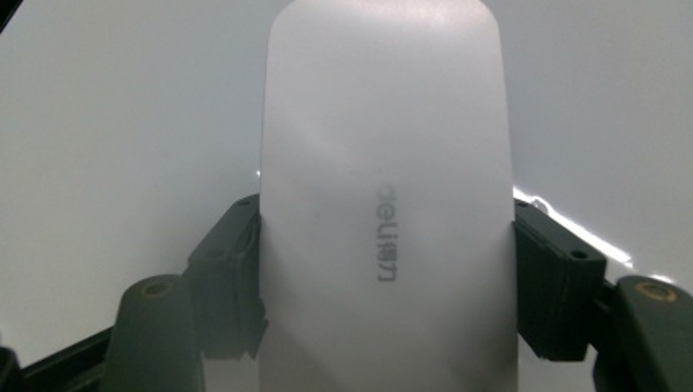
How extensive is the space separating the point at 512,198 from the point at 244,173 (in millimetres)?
110

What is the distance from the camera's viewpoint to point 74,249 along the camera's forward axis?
170 mm

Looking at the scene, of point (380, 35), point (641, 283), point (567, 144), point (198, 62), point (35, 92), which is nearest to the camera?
point (641, 283)

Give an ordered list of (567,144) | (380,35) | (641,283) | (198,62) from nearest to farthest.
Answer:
(641,283) → (380,35) → (567,144) → (198,62)

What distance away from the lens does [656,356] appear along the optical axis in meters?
0.049

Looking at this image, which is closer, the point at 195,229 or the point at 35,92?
the point at 195,229

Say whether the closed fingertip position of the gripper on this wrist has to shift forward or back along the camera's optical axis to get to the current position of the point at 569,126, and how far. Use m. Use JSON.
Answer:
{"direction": "forward", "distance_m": 0.034}

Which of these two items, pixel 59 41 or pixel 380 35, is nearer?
pixel 380 35

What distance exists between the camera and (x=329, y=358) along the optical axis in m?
0.080

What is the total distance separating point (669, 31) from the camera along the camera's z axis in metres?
0.141

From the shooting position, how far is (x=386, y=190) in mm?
81

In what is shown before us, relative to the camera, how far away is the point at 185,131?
16.5cm

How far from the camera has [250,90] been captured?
0.523 ft

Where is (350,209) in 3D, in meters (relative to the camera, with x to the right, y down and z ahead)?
(0.001, 0.003, 0.081)

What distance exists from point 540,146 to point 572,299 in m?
0.097

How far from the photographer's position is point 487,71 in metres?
0.086

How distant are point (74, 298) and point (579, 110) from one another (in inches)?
9.44

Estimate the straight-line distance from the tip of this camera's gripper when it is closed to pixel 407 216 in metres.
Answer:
0.032

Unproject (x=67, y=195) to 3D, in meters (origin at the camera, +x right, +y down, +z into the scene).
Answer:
(-0.139, 0.000, 0.176)

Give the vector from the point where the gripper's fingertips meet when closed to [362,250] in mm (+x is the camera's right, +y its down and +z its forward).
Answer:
(-5, 6, -32)

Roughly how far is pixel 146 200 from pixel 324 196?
121 mm

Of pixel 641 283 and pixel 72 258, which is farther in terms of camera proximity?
pixel 72 258

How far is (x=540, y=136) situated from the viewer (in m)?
0.149

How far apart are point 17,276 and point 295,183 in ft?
0.600

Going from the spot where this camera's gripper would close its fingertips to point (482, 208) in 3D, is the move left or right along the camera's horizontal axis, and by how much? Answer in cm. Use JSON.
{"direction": "right", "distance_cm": 2.3}

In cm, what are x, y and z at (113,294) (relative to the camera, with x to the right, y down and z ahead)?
(-10.6, 4.5, 16.0)

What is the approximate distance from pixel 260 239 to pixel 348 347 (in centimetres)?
3.2
